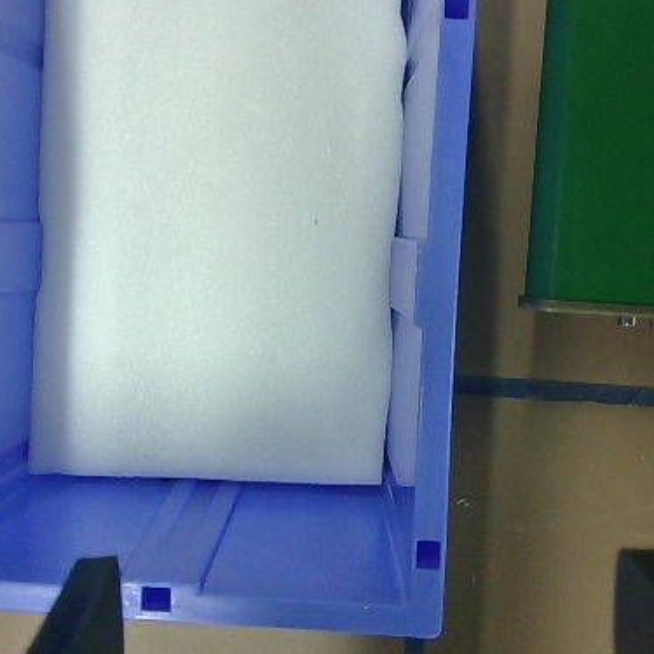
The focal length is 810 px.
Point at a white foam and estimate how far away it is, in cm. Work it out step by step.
Pixel: (222, 75)
Edges: (40, 203), (394, 216)
Span in the image = √((394 − 40)² + (216 − 203)²) = 354 px
Real span ≈ 16.4 cm
Distance from the camera = focal length × real span ÷ span in the image = 810 × 16.4 ÷ 354 = 37.5 cm
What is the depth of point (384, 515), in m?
0.353
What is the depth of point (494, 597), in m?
0.410
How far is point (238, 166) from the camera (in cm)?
37.2
